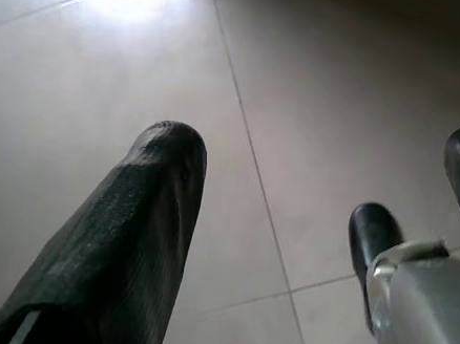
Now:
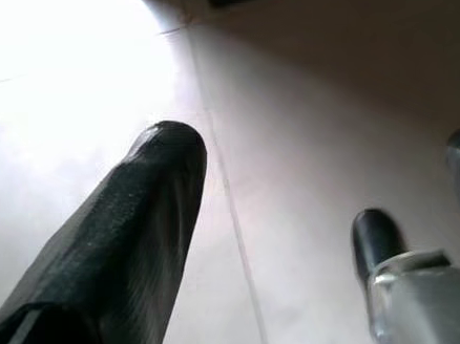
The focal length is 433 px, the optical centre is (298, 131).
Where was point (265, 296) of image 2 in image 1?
[279, 207]
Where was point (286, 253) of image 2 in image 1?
[300, 166]
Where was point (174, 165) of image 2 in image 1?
on the gripper
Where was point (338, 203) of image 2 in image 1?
[350, 118]
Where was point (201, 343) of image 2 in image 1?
[216, 253]
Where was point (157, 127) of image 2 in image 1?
on the gripper
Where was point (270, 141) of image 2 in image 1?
[283, 60]
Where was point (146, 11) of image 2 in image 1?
out of view
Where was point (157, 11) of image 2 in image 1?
out of view
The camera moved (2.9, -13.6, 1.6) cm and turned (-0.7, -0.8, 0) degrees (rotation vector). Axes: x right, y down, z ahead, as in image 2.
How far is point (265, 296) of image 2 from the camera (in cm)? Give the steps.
Match in image 1: (279, 207)
Lens distortion: small
Without the rotation = (279, 207) rotated by (0.7, 0.8, 0) degrees = (285, 202)
Disparity in y = 202 - 296 = -94 px
Pixels from centre = 202 - 131 = 71 px
Depth = (focal length * move down - pixels from centre * move ahead) / disparity = (433 * (-13.6) - 71 * 1.6) / (-94) = (-5888.8 - 113.6) / (-94) = -6002.4 / (-94) = 63.9 cm
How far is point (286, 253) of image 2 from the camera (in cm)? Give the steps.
Match in image 1: (300, 166)
Lens distortion: small
Without the rotation = (300, 166) rotated by (0.7, 0.8, 0) degrees = (306, 161)
Disparity in y = 161 - 253 = -92 px
Pixels from centre = 161 - 131 = 30 px
Depth = (focal length * move down - pixels from centre * move ahead) / disparity = (433 * (-13.6) - 30 * 1.6) / (-92) = (-5888.8 - 48) / (-92) = -5936.8 / (-92) = 64.5 cm
